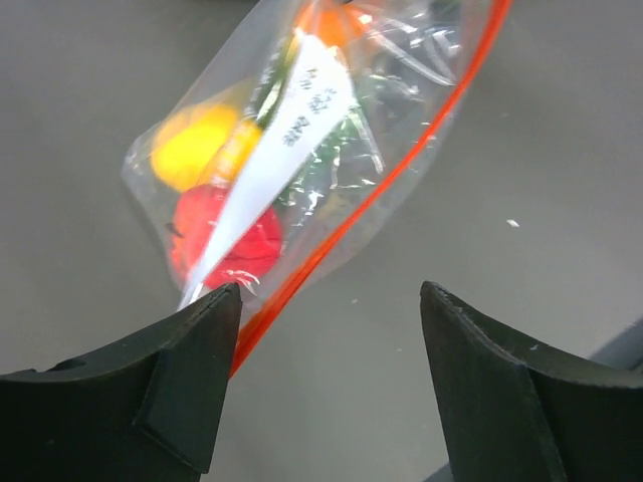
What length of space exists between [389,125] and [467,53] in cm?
9.0

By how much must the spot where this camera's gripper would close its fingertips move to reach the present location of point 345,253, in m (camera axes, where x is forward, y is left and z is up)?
(0.164, -0.014, 0.010)

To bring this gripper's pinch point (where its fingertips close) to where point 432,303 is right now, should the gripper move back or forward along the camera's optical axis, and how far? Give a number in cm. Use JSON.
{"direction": "back", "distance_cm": 2.0}

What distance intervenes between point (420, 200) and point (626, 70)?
0.198m

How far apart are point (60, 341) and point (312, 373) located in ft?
0.681

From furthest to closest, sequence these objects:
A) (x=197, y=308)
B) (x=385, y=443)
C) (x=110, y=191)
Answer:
(x=110, y=191)
(x=385, y=443)
(x=197, y=308)

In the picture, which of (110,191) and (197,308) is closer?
(197,308)

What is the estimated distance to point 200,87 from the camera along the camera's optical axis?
0.326 metres

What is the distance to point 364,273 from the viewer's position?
312 mm

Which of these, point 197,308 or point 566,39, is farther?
point 566,39

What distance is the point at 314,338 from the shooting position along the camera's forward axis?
31.0cm

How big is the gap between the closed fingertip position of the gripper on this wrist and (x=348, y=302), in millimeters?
165

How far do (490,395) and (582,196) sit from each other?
0.293 m

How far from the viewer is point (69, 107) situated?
1.081 feet

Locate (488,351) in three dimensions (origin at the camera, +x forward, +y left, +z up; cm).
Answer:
(8.8, -3.6, -2.5)

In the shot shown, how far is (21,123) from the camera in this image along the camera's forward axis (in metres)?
0.330

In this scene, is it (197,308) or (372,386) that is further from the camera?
(372,386)

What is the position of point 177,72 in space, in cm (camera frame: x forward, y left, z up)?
(32.8, 12.6, 14.2)

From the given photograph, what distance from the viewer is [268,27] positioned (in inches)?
12.91

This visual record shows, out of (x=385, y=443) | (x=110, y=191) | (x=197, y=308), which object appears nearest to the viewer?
(x=197, y=308)

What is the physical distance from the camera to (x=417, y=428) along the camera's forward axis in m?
0.302

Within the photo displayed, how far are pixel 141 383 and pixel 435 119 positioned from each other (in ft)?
0.990

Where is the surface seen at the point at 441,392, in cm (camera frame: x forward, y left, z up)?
(11.3, -3.3, -4.4)

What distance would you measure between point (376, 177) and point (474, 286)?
116 mm

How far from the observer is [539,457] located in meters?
0.063

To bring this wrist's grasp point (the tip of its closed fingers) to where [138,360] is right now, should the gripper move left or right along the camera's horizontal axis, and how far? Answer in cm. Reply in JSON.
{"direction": "left", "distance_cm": 3.7}

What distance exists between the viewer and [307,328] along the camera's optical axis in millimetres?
310
